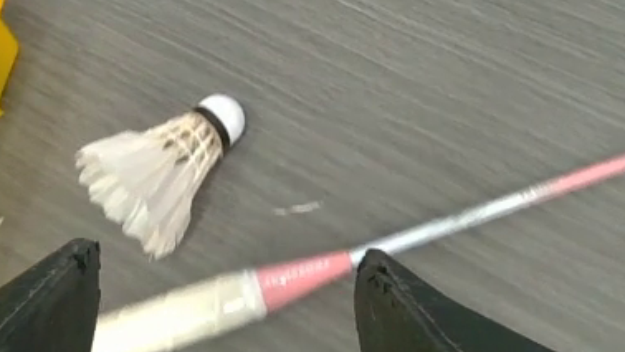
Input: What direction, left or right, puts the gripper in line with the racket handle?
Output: left
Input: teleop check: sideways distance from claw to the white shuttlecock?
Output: left: 3.8 cm
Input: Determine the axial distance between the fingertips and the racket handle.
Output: about 6.3 cm
